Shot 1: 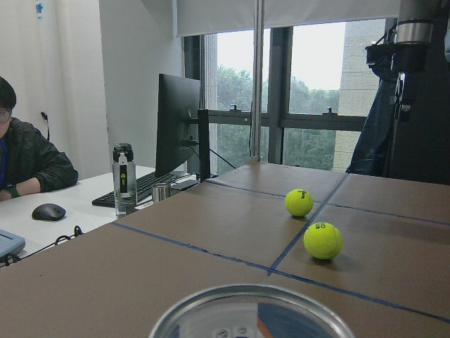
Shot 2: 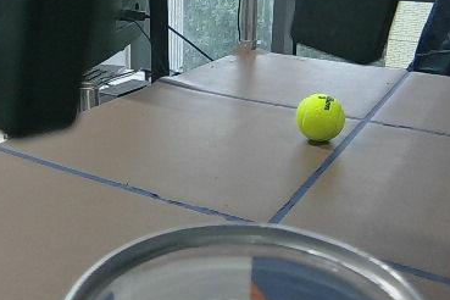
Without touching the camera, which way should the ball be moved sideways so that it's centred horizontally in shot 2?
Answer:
Left.
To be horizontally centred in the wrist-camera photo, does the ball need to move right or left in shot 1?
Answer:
Left.
